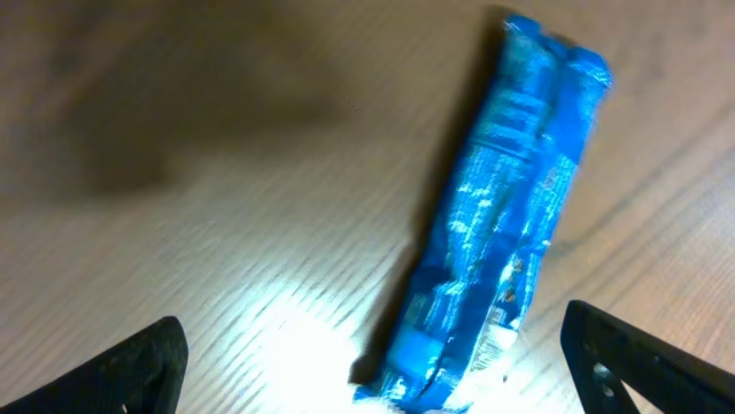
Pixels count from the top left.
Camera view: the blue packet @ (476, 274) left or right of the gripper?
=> Should be right.
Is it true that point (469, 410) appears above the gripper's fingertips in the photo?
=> No.
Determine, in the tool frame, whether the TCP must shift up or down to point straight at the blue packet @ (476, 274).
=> You'd move down.
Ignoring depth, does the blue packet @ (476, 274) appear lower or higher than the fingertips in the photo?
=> In the photo, the blue packet @ (476, 274) appears higher than the fingertips.
